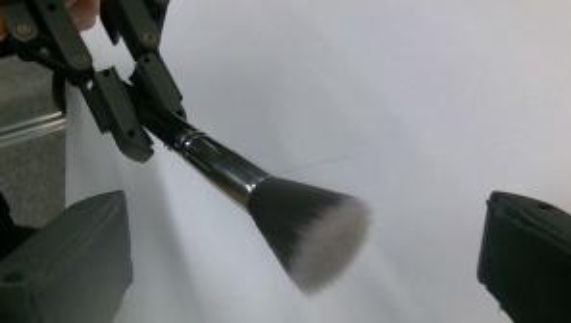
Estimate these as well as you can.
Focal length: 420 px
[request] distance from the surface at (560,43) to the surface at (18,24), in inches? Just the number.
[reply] 14.8
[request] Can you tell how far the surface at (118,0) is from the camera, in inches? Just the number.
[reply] 7.3
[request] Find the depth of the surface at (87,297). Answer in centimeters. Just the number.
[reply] 7.1
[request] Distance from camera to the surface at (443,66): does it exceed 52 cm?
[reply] No
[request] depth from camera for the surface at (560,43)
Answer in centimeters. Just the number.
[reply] 34.8
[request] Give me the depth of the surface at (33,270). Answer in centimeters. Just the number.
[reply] 6.0
